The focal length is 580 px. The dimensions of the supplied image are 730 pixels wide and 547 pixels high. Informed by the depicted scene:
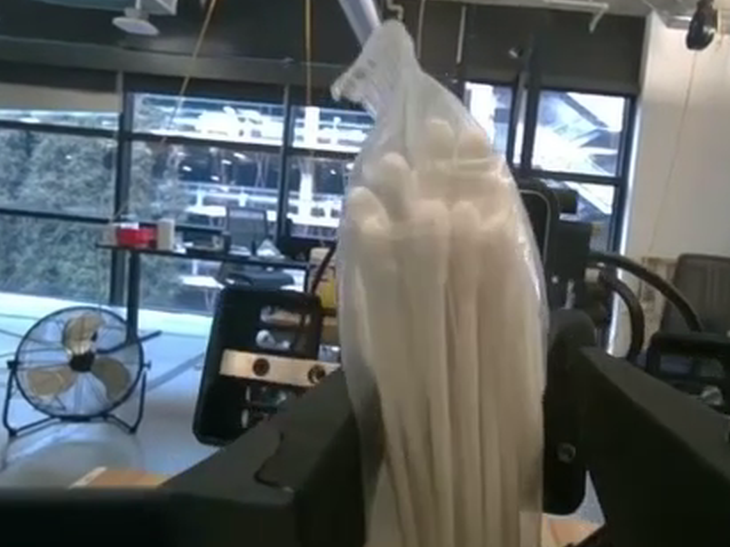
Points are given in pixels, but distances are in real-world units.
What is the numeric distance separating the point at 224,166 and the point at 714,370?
4.592m

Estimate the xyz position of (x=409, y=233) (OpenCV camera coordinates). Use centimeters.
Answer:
(0.7, -0.6, 8.4)

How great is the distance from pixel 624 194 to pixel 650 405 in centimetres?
421.8

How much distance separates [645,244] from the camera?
3697 mm

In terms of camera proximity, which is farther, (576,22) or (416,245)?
(576,22)

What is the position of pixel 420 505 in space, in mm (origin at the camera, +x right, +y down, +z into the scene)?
(9, 35, 87)

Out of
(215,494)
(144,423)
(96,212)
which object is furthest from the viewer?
(96,212)

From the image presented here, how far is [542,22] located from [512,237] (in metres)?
4.575

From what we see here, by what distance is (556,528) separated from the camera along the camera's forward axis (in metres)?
0.660

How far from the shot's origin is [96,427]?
315.7cm

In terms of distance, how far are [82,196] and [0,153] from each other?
0.732 m

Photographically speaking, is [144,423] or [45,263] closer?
[144,423]

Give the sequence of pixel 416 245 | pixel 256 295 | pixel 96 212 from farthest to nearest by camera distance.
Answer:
pixel 96 212, pixel 256 295, pixel 416 245

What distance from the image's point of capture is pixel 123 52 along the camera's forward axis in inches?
183.84

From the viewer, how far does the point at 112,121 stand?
470.5 centimetres

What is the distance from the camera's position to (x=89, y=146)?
475.3 centimetres

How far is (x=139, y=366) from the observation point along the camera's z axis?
10.438 ft

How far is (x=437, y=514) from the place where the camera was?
8.7 centimetres

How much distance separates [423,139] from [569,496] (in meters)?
0.114

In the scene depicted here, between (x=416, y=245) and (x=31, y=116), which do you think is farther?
(x=31, y=116)

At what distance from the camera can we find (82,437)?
3.007m

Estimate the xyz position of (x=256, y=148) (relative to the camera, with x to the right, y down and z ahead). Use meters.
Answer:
(-0.804, -0.951, 4.492)

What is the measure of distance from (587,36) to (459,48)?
3.085 feet
